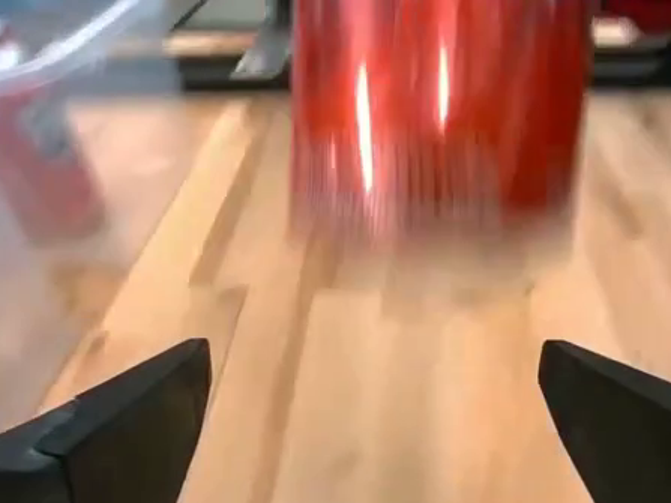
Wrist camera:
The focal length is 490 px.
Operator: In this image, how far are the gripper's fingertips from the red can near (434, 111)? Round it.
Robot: Approximately 2 in.
